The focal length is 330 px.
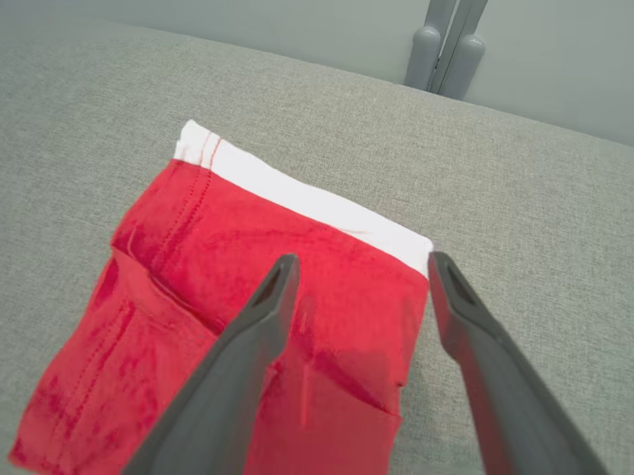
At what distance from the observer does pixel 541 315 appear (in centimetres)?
18.2

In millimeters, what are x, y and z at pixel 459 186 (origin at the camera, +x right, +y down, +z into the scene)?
(101, -36, 221)

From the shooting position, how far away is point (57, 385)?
139mm

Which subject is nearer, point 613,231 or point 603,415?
point 603,415

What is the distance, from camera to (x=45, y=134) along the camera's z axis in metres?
0.25

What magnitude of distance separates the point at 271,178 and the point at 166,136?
117mm

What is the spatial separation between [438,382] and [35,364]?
0.725 feet

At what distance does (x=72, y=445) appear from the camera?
0.439 ft

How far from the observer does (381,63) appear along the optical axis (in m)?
0.54

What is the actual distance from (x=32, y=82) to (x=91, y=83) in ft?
0.17

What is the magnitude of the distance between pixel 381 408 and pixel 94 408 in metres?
0.12

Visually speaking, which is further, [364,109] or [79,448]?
[364,109]

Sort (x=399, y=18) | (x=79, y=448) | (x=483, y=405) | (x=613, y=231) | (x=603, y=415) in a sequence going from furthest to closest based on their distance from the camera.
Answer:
(x=399, y=18) > (x=613, y=231) > (x=603, y=415) > (x=79, y=448) > (x=483, y=405)

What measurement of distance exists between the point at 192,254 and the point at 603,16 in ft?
1.82

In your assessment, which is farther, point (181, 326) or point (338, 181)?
point (338, 181)

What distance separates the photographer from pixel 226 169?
0.17 meters

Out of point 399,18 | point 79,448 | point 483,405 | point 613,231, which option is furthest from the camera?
point 399,18

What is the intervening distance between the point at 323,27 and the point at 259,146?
1.302ft

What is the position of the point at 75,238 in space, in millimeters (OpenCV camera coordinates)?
(-149, 1, 213)

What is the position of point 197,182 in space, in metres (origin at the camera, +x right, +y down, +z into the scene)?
(-0.057, -0.026, 0.162)

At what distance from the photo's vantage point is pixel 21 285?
20.4 centimetres

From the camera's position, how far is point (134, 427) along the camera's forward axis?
0.14 m

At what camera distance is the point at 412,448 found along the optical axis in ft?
0.53
